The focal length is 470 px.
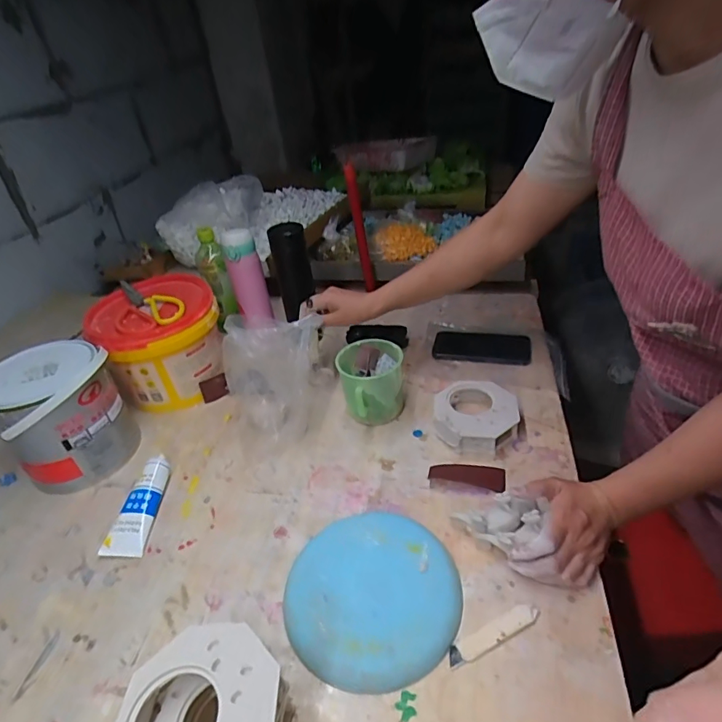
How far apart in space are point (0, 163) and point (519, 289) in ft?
4.267

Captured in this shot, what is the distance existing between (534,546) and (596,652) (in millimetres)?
104

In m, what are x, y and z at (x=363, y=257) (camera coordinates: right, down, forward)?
(0.005, -0.256, 1.166)

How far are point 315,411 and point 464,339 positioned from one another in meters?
0.315

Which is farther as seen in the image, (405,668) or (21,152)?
(21,152)

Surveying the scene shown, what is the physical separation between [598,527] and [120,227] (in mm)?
1634

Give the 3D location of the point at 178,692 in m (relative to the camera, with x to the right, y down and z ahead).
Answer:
(-0.151, 0.273, 0.387)

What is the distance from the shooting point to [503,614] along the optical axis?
0.474 m

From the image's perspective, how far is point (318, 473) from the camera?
65.5cm

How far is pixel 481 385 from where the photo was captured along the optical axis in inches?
28.48

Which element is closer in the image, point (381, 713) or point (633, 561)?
point (381, 713)

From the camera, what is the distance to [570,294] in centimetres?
160.0

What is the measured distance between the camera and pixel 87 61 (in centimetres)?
146.2

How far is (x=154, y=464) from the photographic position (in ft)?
2.180

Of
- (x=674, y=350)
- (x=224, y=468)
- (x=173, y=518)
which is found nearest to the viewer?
(x=674, y=350)

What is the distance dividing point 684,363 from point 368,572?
0.438 m

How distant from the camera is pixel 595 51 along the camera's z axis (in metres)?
0.420

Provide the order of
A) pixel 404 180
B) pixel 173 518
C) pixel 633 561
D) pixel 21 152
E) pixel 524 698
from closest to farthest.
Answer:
pixel 524 698 < pixel 173 518 < pixel 633 561 < pixel 21 152 < pixel 404 180

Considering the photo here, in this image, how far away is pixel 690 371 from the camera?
1.793ft

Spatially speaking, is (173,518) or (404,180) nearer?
(173,518)

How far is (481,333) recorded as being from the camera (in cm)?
89.7

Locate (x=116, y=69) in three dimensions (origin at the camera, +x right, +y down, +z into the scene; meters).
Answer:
(-0.835, -0.996, 1.600)

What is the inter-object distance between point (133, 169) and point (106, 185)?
19.3cm
